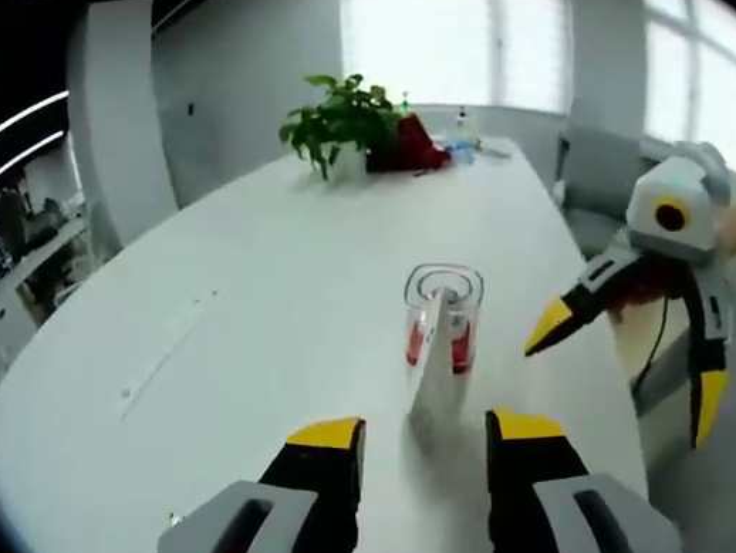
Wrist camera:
<question>Which is nearer to the camera, would you say: the potted plant located at (344,121) or the white table located at (230,306)?</question>
<answer>white table</answer>
<question>does the spot at (634,417) sit further than 0.5 metres away from the lens</question>
<answer>no</answer>
<question>State how much farther from the camera the spot at (627,179) is than the spot at (347,361). Use metres. Just the number.</question>
<answer>0.854</answer>
